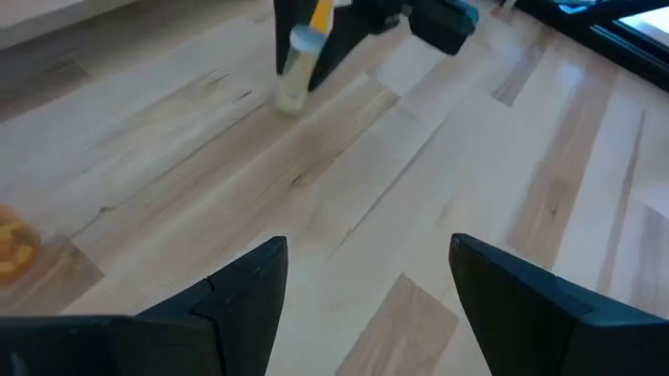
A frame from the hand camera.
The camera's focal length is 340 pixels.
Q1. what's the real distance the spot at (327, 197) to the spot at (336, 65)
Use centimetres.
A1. 9.7 cm

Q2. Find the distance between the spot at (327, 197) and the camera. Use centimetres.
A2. 24.7 cm

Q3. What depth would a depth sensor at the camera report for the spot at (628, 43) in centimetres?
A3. 43.8 cm

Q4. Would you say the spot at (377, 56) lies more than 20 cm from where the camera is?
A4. Yes

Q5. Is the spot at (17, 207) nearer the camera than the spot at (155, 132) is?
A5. Yes

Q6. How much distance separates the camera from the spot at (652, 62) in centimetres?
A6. 42.9 cm

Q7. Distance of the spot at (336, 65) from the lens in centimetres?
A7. 24.7 cm

